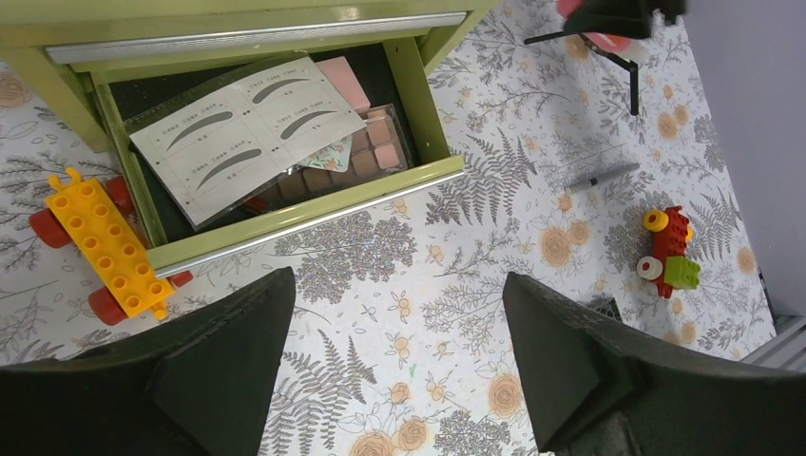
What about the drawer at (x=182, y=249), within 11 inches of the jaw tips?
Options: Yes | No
Yes
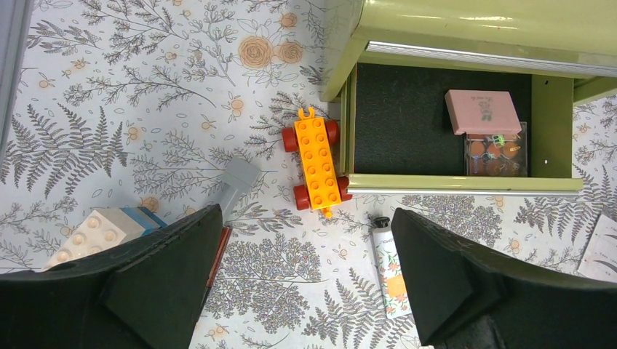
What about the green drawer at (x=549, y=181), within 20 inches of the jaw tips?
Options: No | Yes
Yes
